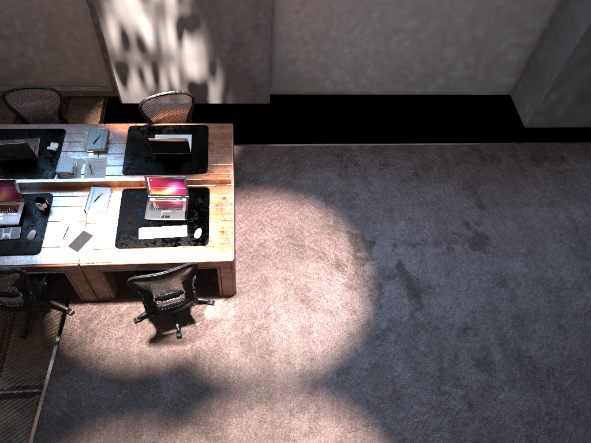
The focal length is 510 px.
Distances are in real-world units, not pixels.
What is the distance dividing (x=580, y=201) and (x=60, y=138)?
607 cm

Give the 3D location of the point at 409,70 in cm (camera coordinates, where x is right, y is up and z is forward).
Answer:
(153, 202, 686)

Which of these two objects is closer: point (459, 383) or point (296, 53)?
point (459, 383)

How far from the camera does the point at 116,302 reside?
16.9 ft

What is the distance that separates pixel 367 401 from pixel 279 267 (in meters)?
1.62

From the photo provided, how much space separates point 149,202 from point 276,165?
6.15 feet

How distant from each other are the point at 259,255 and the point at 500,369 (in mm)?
2696

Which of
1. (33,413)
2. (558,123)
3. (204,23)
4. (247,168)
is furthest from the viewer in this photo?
(558,123)

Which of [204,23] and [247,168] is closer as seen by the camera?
[204,23]

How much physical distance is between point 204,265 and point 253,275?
82 centimetres

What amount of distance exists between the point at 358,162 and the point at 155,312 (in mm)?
3134

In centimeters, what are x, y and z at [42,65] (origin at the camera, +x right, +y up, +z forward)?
(-315, 194, 637)

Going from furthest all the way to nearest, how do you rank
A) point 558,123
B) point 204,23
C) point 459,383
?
point 558,123 > point 204,23 > point 459,383

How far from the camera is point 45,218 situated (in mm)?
4772

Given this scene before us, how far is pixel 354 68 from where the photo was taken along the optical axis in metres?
6.77

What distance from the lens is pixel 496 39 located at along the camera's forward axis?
6.55m

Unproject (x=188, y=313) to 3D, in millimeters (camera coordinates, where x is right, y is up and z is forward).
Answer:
(-1074, -923, 5132)

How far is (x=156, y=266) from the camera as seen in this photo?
4.68 metres

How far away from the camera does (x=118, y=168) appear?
5174 mm

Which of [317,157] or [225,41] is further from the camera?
[317,157]

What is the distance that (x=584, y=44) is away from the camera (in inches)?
233

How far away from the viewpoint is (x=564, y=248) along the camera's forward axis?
5.90 metres

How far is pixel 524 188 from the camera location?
251 inches
